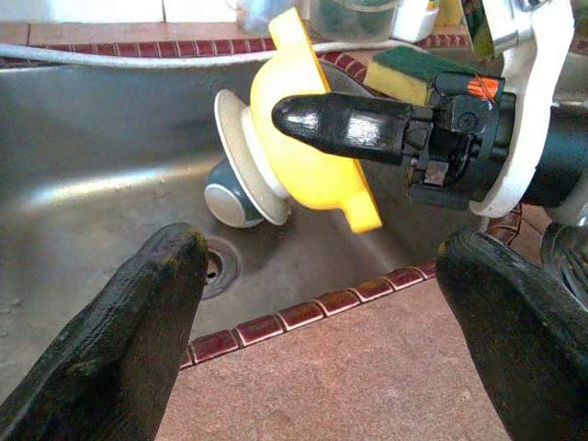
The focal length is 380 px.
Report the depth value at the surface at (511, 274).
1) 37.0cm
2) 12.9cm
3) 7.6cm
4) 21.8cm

3)

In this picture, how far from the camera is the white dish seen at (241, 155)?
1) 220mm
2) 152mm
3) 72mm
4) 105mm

1)

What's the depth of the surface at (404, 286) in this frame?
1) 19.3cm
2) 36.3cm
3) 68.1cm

1)

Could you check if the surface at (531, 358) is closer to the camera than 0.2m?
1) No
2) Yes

2)

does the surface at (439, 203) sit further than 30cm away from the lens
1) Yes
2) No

2)

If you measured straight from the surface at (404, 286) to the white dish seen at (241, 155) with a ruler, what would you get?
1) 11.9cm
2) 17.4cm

1)

